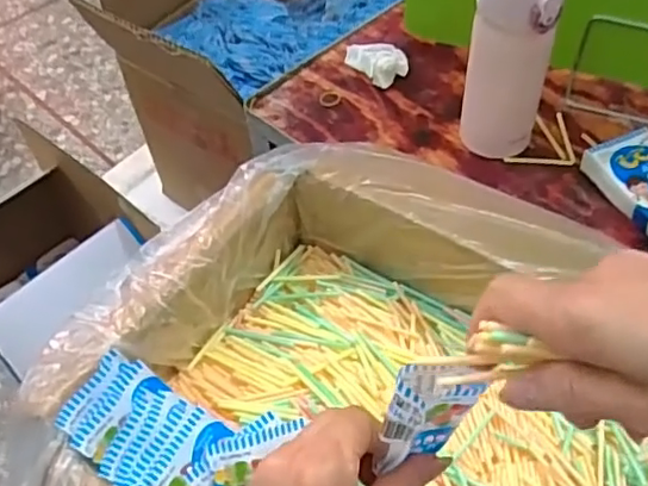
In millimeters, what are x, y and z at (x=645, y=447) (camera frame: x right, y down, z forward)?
(221, 141, 464)

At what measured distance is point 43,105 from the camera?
5.580ft

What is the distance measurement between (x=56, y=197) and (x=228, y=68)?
293 millimetres

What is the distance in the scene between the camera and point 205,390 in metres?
0.512

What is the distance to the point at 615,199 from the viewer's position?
1.965ft

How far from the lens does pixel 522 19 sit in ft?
1.725

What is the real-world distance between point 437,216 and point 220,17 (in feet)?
1.895

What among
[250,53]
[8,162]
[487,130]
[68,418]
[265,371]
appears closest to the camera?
[68,418]

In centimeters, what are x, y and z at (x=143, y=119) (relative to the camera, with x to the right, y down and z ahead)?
(-26.0, -17.8, 100.2)

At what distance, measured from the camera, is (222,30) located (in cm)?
94.5

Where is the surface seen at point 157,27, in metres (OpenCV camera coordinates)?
(-0.231, -0.300, 0.967)

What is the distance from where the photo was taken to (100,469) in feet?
1.347

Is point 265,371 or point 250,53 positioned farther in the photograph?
point 250,53

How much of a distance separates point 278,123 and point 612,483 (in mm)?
444

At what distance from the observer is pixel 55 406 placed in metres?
0.429

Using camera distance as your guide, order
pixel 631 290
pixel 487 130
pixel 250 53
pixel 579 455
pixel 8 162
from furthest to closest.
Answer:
1. pixel 8 162
2. pixel 250 53
3. pixel 487 130
4. pixel 579 455
5. pixel 631 290

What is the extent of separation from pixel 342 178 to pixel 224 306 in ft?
0.445

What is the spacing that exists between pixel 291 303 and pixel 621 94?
16.36 inches

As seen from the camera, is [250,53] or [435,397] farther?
[250,53]

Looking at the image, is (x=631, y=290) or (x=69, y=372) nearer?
(x=631, y=290)

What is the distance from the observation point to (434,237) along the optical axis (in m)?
0.508

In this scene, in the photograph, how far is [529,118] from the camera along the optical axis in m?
0.606

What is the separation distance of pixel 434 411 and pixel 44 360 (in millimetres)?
270
